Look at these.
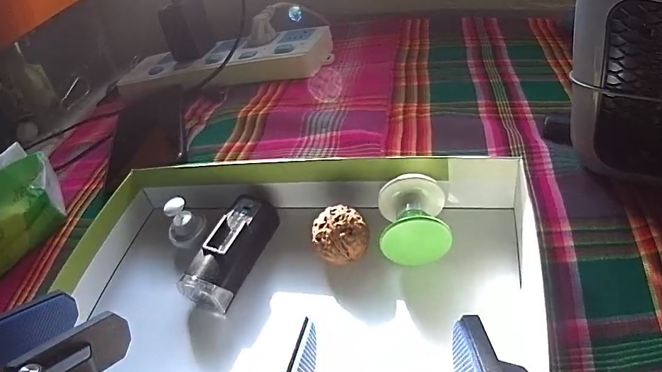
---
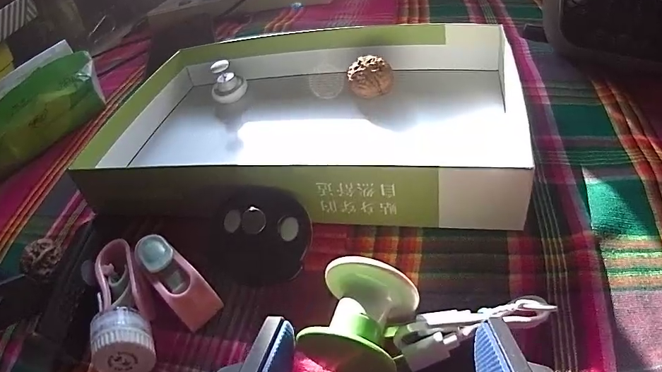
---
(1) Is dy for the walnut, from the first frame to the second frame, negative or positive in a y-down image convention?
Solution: negative
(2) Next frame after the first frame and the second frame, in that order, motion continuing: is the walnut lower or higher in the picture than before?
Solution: higher
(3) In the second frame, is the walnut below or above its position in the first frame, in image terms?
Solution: above
